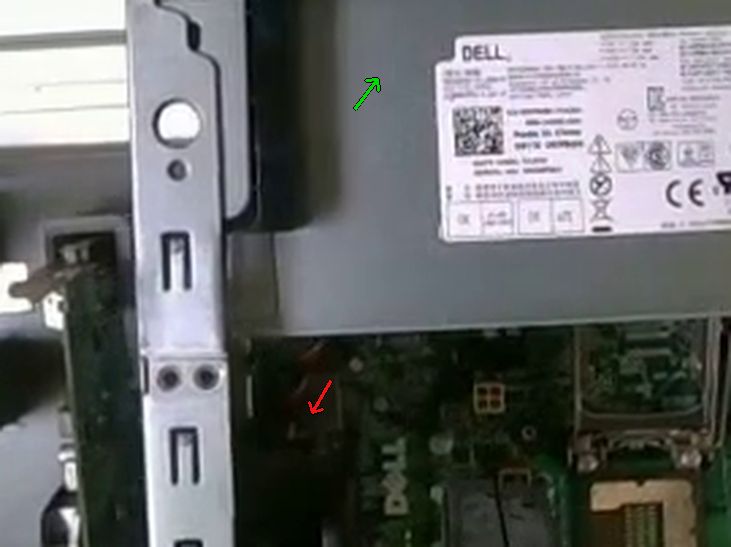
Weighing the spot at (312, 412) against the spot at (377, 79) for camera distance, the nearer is the spot at (377, 79).
